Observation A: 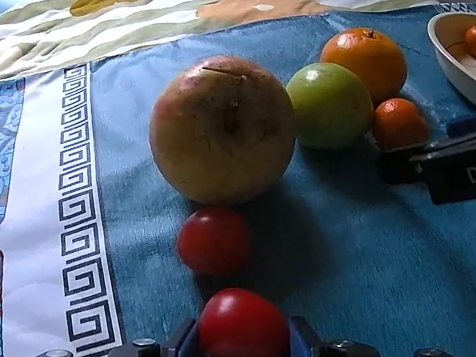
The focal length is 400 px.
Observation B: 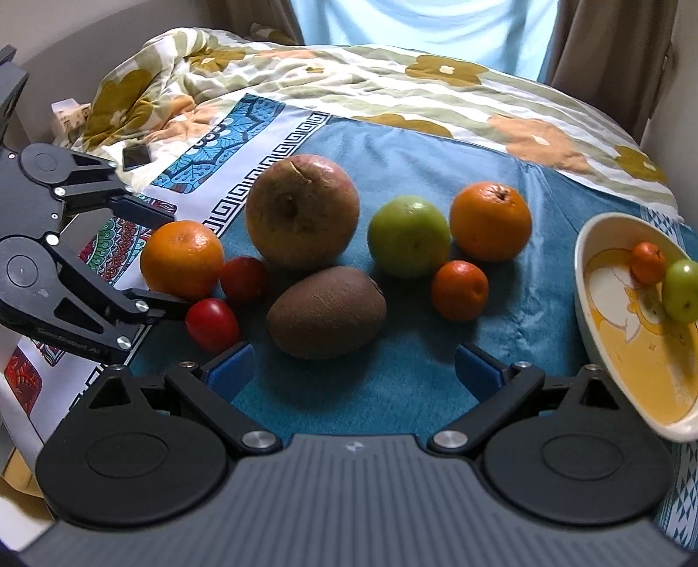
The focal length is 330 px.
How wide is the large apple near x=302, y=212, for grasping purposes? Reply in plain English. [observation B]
That'd be about 2.7 inches.
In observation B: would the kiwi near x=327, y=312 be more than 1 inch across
Yes
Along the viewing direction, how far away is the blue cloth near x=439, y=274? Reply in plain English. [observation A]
Maybe 7.1 inches.
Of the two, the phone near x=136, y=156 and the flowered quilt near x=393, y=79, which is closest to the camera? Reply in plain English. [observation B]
Going with the phone.
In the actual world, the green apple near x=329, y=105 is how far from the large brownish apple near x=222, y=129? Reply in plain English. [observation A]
approx 2.7 inches
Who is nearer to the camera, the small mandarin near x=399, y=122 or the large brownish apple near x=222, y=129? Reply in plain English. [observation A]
The large brownish apple, I think.
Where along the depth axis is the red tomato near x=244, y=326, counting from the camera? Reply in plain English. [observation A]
Close to 5.5 inches.
